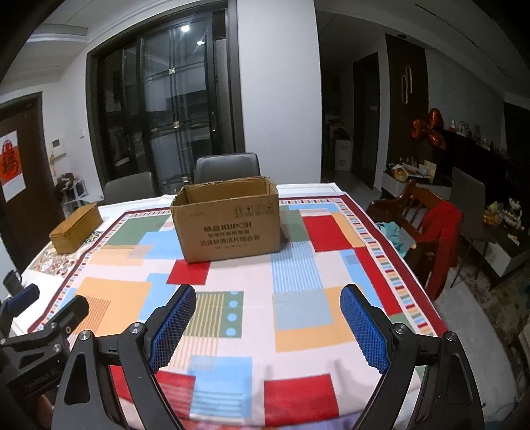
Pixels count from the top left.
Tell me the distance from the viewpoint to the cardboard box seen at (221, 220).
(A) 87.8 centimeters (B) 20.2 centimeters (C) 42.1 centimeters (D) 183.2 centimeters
C
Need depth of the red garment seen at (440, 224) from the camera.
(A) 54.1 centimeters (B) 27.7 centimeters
A
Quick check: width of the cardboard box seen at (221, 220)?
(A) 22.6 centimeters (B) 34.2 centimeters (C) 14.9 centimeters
A
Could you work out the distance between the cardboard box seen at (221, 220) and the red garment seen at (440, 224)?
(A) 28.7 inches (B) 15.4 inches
A
